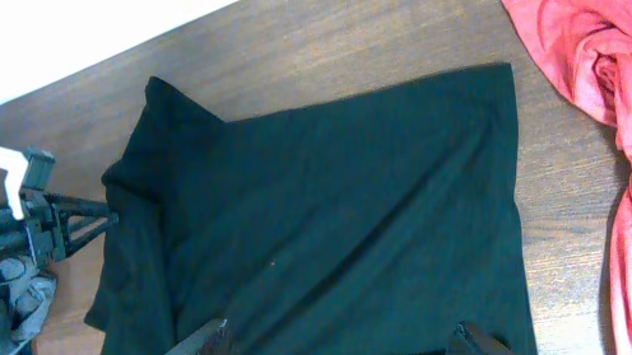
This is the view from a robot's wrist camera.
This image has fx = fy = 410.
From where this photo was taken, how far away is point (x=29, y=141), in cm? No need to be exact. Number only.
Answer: 73
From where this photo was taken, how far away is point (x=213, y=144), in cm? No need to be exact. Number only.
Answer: 57
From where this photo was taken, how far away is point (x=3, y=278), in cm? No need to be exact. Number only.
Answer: 62
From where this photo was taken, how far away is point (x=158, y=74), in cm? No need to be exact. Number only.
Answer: 64
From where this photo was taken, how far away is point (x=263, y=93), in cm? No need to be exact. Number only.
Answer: 57
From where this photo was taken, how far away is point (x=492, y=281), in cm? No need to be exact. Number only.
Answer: 41
